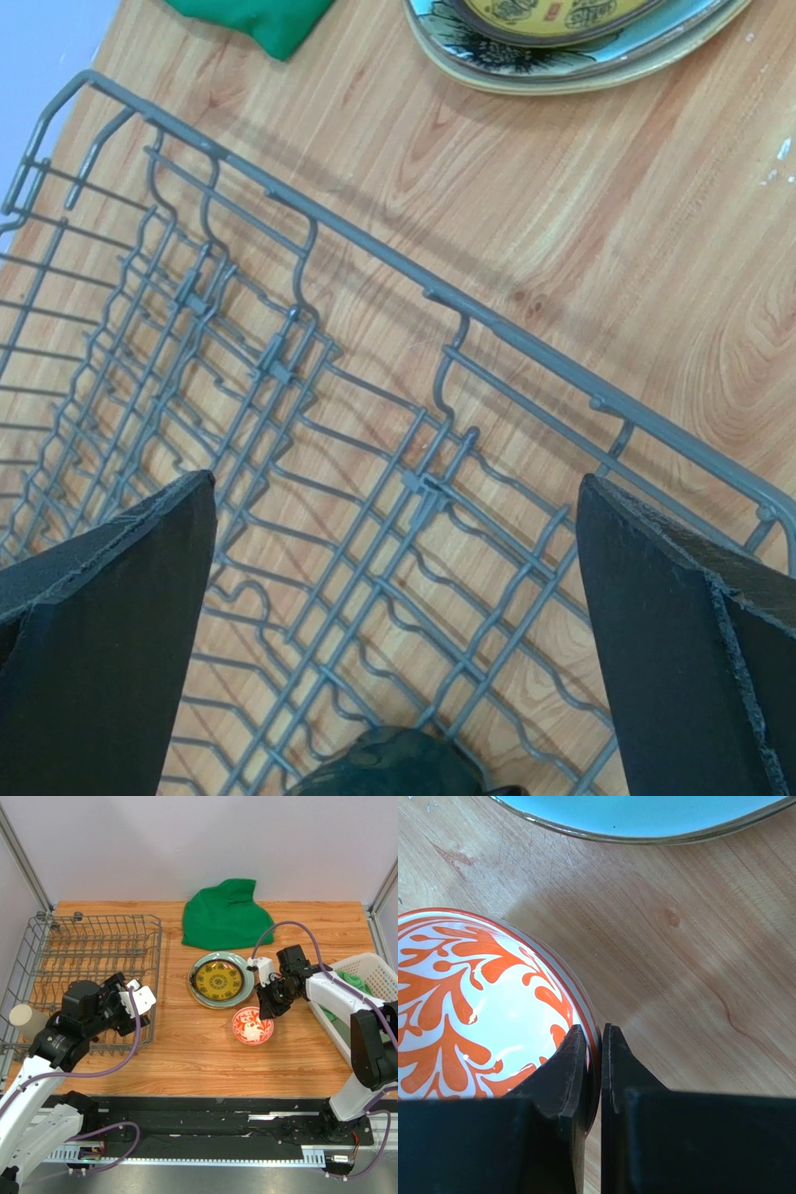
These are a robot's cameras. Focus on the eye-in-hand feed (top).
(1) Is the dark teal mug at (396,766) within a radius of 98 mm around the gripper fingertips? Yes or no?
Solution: No.
